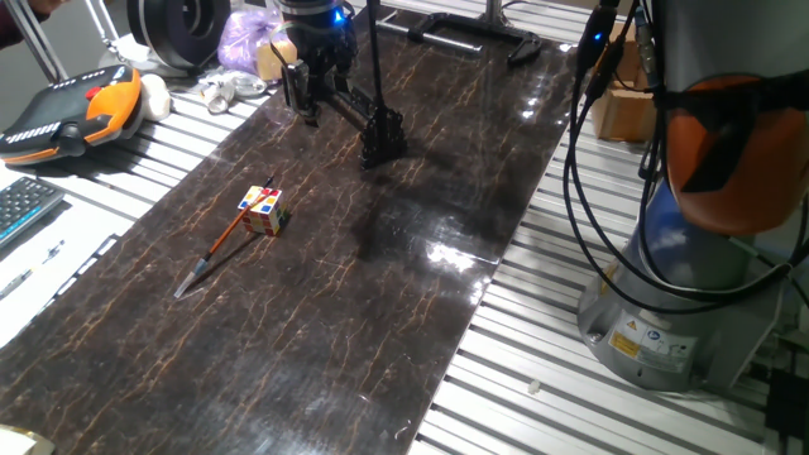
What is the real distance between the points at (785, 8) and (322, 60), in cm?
50.6
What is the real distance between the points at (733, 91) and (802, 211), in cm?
11.7
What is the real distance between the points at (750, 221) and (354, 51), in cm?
55.1
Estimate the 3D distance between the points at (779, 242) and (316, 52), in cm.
54.9
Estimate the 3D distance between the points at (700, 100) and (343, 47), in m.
0.511
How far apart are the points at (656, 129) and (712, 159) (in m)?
0.066
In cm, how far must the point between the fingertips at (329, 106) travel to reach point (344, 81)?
4.6
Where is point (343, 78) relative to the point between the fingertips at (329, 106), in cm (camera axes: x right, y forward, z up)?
1.9, 0.9, 4.2
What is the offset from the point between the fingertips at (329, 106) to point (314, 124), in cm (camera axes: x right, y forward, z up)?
-1.6, -3.4, -3.1
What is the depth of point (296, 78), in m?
0.721
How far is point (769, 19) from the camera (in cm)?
42.6
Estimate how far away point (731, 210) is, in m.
0.483
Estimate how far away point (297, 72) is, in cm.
71.6
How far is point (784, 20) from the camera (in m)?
0.424
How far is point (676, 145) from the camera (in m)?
0.498
